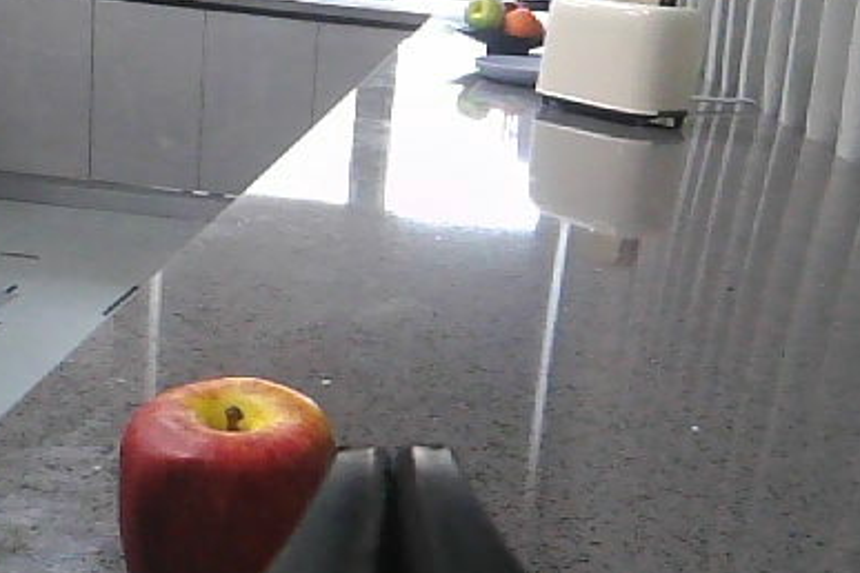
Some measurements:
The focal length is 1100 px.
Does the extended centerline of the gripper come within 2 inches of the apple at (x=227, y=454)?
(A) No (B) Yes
(A) No
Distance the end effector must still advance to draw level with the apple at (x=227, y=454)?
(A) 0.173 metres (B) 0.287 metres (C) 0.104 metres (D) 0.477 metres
(A) 0.173 metres
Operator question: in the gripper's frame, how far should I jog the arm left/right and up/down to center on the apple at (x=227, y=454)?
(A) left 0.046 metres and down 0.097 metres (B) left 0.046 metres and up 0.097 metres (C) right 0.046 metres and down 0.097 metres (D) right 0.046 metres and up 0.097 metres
(A) left 0.046 metres and down 0.097 metres
